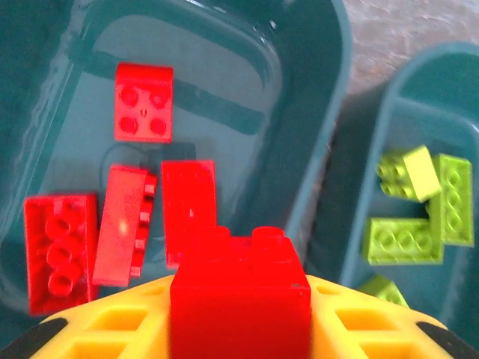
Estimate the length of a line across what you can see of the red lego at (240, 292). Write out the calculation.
Real span ≈ 3.1 cm
Edge pixels: (170, 292), (310, 292)
Apparent span = 310 - 170 = 140 px
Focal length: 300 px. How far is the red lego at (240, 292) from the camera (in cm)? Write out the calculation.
Depth = focal length * real span / apparent span = 300 * 3.1 / 140 = 6.6 cm
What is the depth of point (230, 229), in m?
0.20
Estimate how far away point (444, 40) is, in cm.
22.9
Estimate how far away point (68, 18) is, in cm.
16.7
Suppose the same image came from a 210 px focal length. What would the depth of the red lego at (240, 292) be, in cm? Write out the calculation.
Depth = focal length * real span / apparent span = 210 * 3.1 / 140 = 4.7 cm
